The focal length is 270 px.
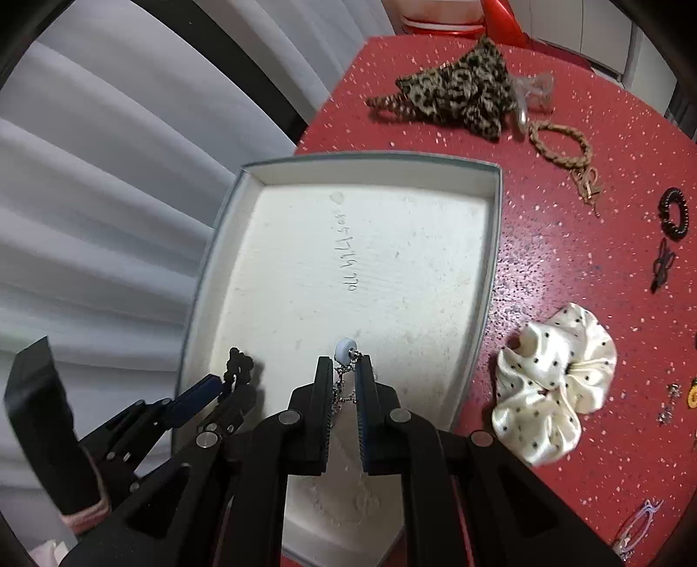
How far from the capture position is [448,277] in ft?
0.510

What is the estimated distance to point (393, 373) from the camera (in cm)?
15.8

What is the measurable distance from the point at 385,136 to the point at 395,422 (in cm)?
21.9

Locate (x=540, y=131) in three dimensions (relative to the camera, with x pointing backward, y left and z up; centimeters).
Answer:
(-14.2, -16.4, 13.6)

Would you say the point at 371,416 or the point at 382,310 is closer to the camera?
the point at 371,416

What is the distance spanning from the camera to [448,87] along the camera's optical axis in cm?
15.3

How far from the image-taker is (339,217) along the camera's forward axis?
0.195 metres

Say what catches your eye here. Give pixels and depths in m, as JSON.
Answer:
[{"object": "white round bead", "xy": [345, 351], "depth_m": 0.143}, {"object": "cream polka-dot satin scrunchie", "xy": [558, 384], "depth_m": 0.091}, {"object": "leopard-print fabric bow", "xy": [462, 87], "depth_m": 0.143}, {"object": "red speckled table", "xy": [566, 270], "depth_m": 0.126}]

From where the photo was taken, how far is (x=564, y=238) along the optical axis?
129 millimetres

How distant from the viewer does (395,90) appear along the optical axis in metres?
0.209

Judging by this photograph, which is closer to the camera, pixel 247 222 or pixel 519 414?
pixel 519 414

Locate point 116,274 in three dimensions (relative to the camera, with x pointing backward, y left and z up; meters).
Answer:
(-0.238, 0.272, 0.027)

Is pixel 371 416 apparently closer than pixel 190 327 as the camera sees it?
Yes

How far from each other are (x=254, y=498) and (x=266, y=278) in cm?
18.5

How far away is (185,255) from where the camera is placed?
1.131ft

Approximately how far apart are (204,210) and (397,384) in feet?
1.167

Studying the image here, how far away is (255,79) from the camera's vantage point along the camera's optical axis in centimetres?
37.8

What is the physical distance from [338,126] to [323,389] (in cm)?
24.0
